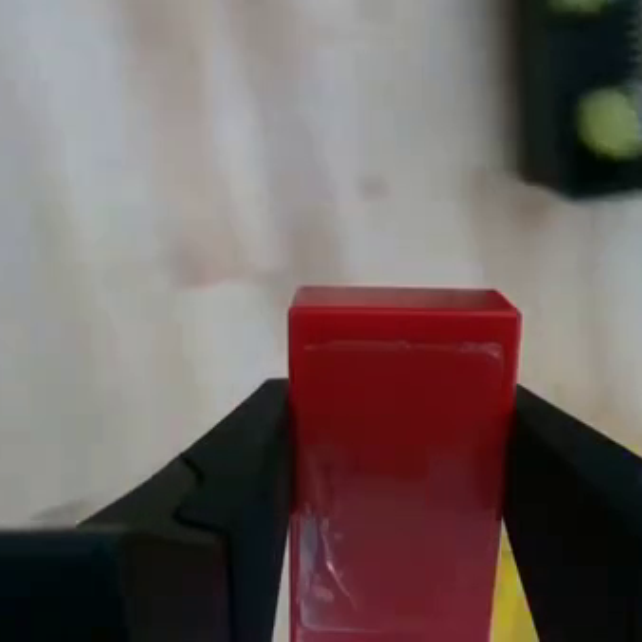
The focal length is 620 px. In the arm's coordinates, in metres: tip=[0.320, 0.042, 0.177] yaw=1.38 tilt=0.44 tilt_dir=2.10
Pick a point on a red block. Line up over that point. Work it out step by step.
Red block: at (399, 350)
Going straight down, the gripper lands at: (394, 409)
Offset right in the image ≈ -0.009 m
Offset up in the image ≈ 0.014 m
Image right, in the arm's axes = (cos(yaw), sin(yaw)) = (cos(1.38), sin(1.38)) = (0.190, 0.982)
Image up, in the arm's axes = (-sin(yaw), cos(yaw)) = (-0.982, 0.190)
Move = offset right × image right + offset up × image up = -0.009 × (0.190, 0.982) + 0.014 × (-0.982, 0.190) = (-0.015, -0.006) m
New position = tip + move = (0.320, 0.042) + (-0.015, -0.006) = (0.305, 0.036) m
Distance to move = √((-0.015)² + (-0.006)²) = 0.016 m
Lined up to begin with (within 0.02 m)? 0.016 < 0.02, so yes
